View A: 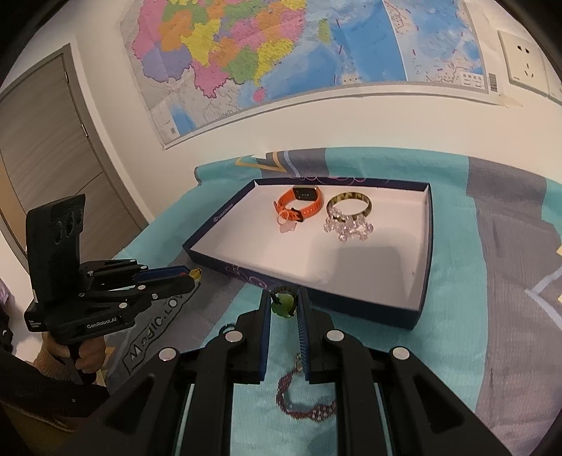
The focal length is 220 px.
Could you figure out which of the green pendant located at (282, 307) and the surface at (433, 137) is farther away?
the surface at (433, 137)
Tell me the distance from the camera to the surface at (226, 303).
22.7 centimetres
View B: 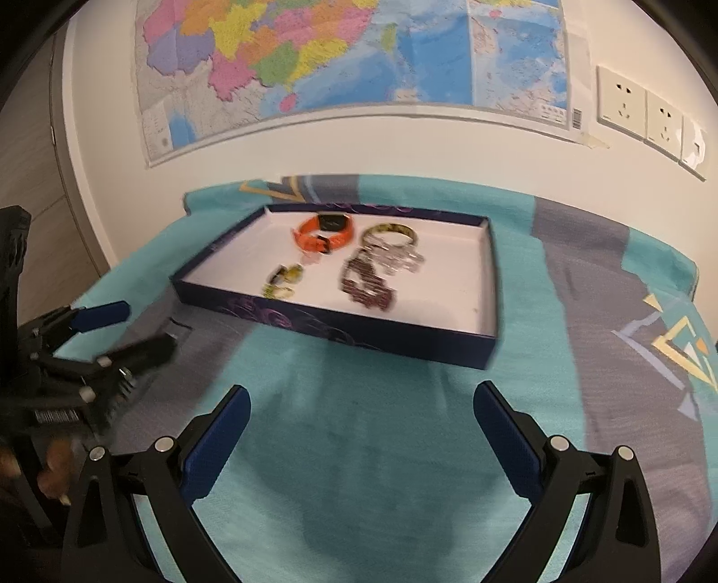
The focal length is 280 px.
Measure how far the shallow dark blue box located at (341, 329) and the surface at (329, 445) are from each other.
7.7 centimetres
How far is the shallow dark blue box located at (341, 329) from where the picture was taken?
18.5 centimetres
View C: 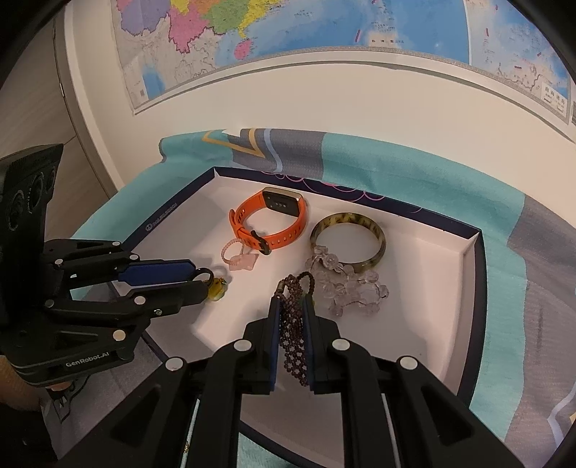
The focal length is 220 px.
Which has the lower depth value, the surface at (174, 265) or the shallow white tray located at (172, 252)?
the surface at (174, 265)
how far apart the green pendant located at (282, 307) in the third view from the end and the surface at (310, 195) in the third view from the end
22.1 centimetres
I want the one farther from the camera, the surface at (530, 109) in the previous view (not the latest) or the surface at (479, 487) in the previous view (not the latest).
the surface at (530, 109) in the previous view (not the latest)
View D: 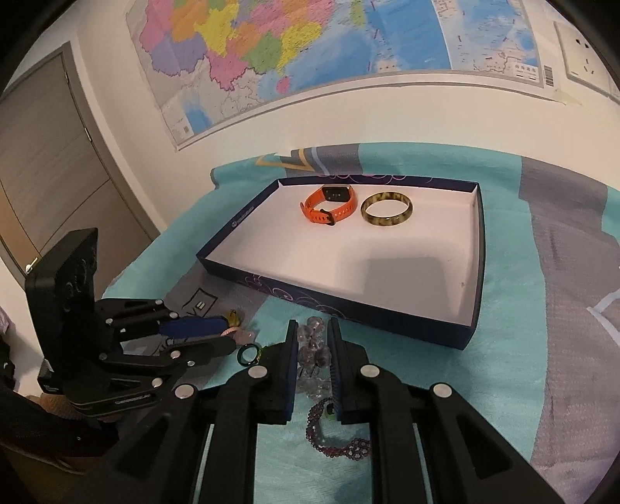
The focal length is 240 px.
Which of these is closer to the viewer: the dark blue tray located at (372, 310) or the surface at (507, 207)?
the dark blue tray located at (372, 310)
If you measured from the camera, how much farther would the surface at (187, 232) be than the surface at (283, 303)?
19.7 centimetres
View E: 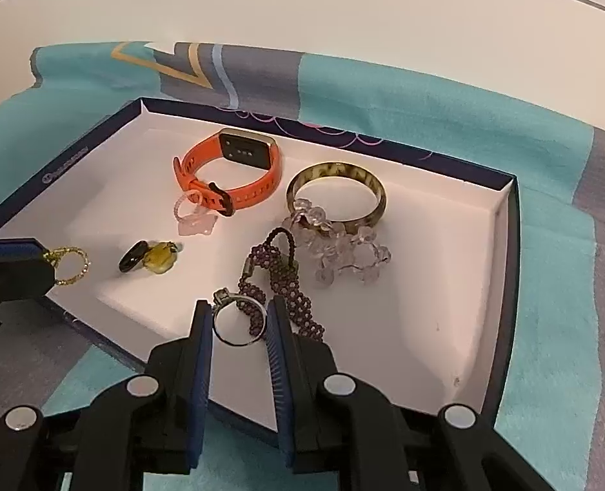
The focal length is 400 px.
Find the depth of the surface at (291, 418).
7.7 centimetres
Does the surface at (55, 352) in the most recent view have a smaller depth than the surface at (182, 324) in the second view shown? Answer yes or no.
yes
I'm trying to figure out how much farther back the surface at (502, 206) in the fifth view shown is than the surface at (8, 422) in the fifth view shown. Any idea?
17.0 centimetres
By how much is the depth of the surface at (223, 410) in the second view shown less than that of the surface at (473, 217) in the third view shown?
9.3 centimetres
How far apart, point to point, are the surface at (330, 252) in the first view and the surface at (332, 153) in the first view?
21.2 centimetres
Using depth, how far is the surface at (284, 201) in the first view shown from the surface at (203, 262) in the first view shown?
15.2 centimetres
